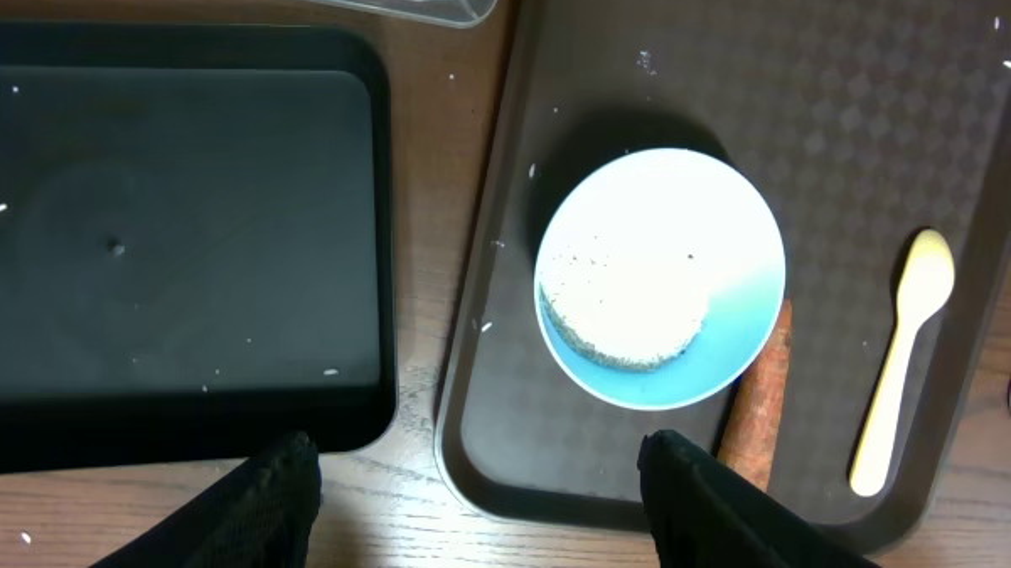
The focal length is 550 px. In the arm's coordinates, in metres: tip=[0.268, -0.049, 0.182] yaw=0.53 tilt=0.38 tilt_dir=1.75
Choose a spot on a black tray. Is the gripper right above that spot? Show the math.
Black tray: at (162, 299)
Going straight down, the gripper lands at: (421, 291)
Offset right in the picture ≈ -0.127 m
Offset up in the picture ≈ -0.003 m
Picture right, in the arm's axes = (cos(yaw), sin(yaw)) = (cos(0.53), sin(0.53)) = (0.863, 0.506)
Picture up, in the arm's axes = (-sin(yaw), cos(yaw)) = (-0.506, 0.863)
Move = offset right * picture right + offset up * picture up = -0.127 * (0.863, 0.506) + (-0.003) * (-0.506, 0.863) = (-0.108, -0.067) m
New position = tip + move = (0.268, -0.049) + (-0.108, -0.067) = (0.160, -0.116) m
Length of the move = sqrt((-0.108)^2 + (-0.067)^2) = 0.127 m
Lined up (within 0.02 m)? 0.127 >= 0.02, so no
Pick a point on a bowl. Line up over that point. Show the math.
Bowl: at (664, 204)
Going straight down, the gripper lands at: (421, 291)
Offset right in the picture ≈ 0.123 m
Offset up in the picture ≈ 0.046 m
Picture right, in the arm's axes = (cos(yaw), sin(yaw)) = (cos(0.53), sin(0.53)) = (0.863, 0.506)
Picture up, in the arm's axes = (-sin(yaw), cos(yaw)) = (-0.506, 0.863)
Move = offset right * picture right + offset up * picture up = 0.123 * (0.863, 0.506) + 0.046 * (-0.506, 0.863) = (0.083, 0.102) m
New position = tip + move = (0.268, -0.049) + (0.083, 0.102) = (0.351, 0.053) m
Length of the move = sqrt(0.083^2 + 0.102^2) = 0.132 m
Lined up before the move (within 0.02 m)? 0.132 >= 0.02, so no
